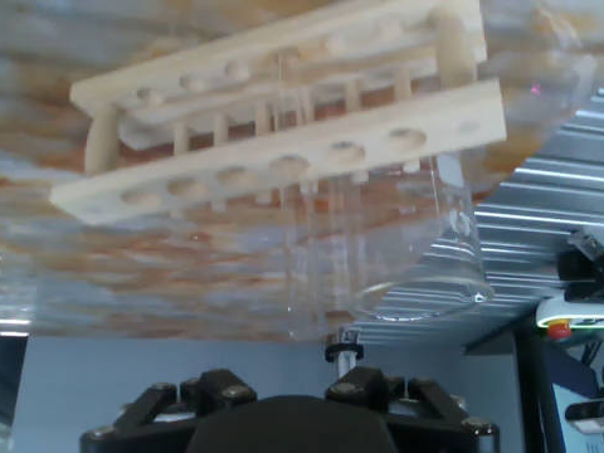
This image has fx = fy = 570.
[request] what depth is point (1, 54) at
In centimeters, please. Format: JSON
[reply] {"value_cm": 32.0}
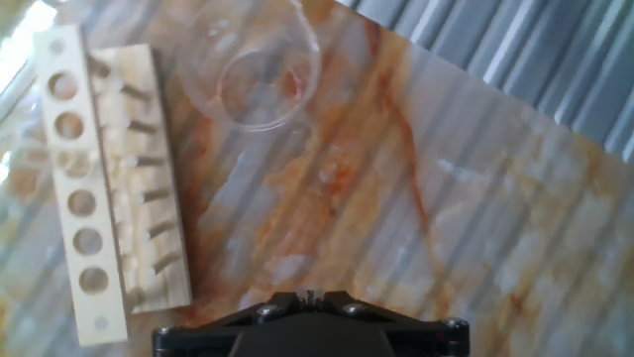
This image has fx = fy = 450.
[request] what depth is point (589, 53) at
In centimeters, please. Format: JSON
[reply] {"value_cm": 44.5}
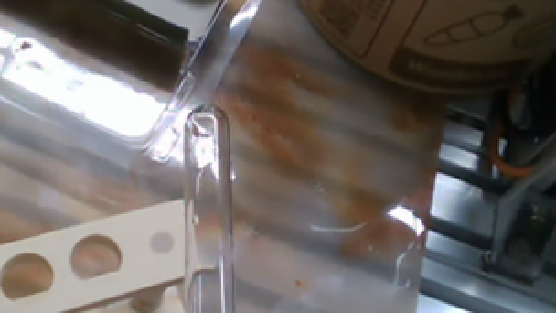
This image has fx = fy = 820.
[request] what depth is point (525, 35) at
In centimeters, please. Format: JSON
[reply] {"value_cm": 47.6}
